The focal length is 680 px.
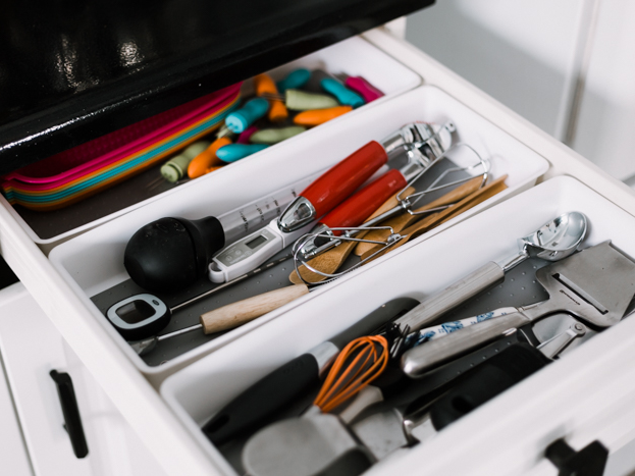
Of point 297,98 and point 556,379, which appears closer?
point 556,379

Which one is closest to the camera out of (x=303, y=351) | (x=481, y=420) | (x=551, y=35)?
(x=481, y=420)

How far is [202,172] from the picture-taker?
0.77m

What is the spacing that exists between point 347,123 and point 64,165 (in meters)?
0.32

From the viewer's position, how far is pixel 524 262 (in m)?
0.70

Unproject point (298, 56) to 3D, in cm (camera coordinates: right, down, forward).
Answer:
(-2, -21, 80)

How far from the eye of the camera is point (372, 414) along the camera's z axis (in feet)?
1.81

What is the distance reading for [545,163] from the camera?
728 millimetres

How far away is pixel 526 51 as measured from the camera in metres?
1.11

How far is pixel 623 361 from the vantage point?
527 mm

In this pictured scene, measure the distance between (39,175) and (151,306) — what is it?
0.21 metres

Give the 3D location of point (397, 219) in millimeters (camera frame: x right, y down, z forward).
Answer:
(87, -20, 748)

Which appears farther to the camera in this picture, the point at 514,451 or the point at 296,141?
the point at 296,141

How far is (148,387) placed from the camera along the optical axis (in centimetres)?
50

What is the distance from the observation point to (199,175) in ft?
2.53

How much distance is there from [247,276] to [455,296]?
8.2 inches

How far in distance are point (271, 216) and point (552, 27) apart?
1.92 ft

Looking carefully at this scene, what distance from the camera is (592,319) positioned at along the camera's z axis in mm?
613

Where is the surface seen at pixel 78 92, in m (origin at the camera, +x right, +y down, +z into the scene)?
(-0.23, -0.14, 0.67)

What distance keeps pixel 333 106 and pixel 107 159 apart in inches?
11.6

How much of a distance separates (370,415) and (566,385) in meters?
0.15

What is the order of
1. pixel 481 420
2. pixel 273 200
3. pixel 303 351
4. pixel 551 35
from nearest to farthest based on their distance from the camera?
pixel 481 420 < pixel 303 351 < pixel 273 200 < pixel 551 35
